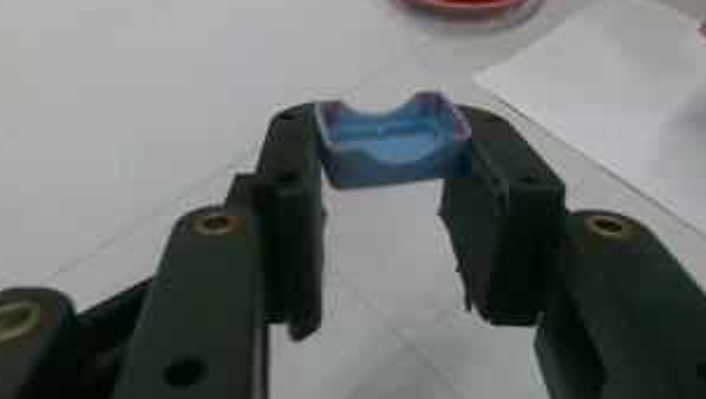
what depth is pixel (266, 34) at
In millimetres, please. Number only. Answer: 235
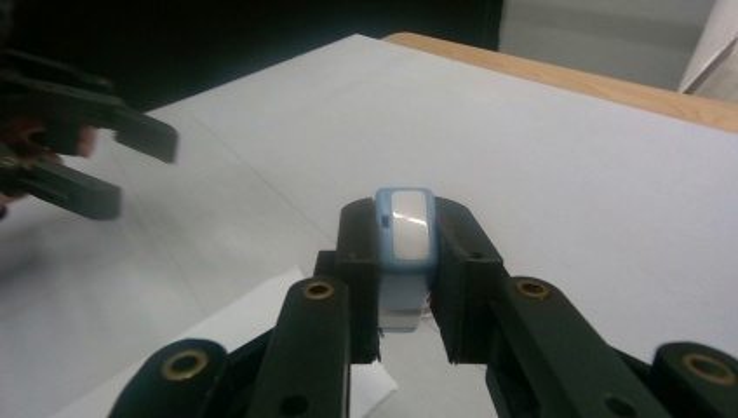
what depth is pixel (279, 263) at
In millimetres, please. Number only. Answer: 254
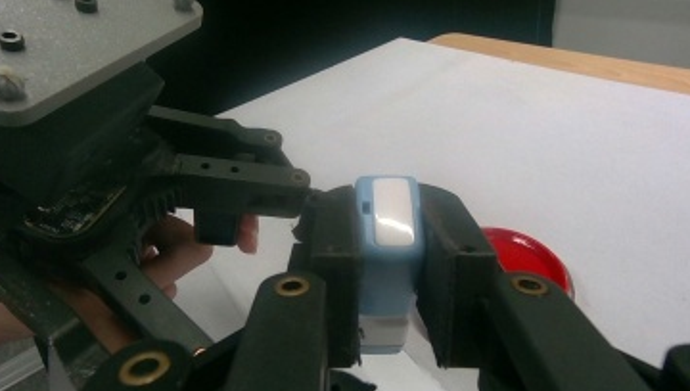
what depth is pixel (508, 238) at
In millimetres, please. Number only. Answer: 236
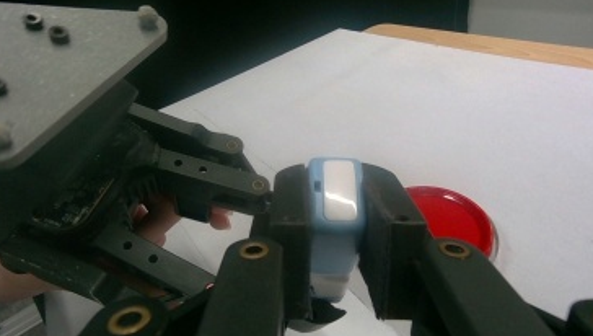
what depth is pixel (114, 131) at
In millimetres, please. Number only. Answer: 128
